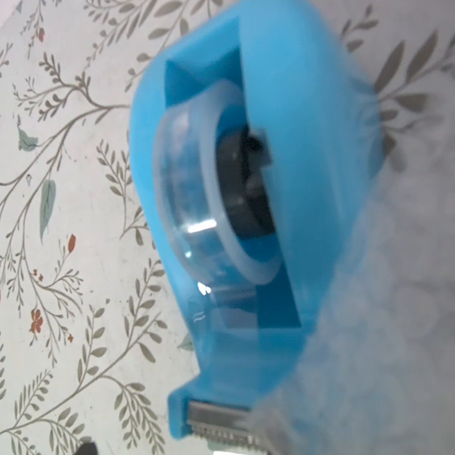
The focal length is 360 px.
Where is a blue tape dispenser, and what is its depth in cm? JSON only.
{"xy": [254, 128], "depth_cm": 7.3}
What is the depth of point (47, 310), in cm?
19.5
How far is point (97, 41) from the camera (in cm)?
17.5
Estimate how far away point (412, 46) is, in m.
0.092
